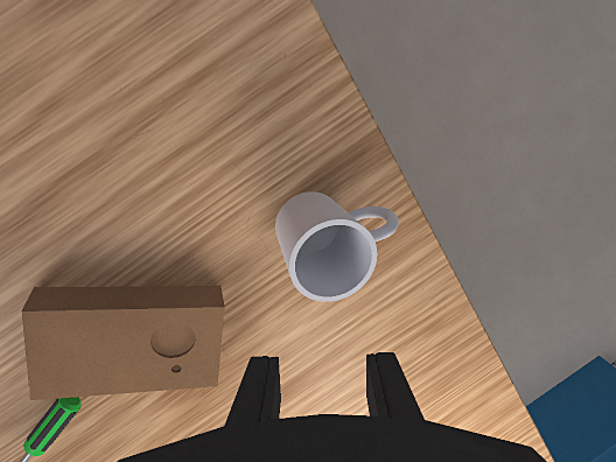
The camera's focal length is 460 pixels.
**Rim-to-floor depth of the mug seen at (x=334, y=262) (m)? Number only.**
0.071

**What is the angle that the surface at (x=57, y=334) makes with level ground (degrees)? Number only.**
0

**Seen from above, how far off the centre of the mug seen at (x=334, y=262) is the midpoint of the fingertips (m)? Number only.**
0.118

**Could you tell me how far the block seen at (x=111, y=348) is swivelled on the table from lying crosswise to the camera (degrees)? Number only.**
8

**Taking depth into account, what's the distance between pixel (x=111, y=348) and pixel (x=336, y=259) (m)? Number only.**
0.202

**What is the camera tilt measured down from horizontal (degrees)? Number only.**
62

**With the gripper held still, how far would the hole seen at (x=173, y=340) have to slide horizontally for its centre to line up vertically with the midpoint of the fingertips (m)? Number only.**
0.179

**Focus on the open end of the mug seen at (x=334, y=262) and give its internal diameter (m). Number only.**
0.062

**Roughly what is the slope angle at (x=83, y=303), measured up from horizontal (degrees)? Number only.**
89

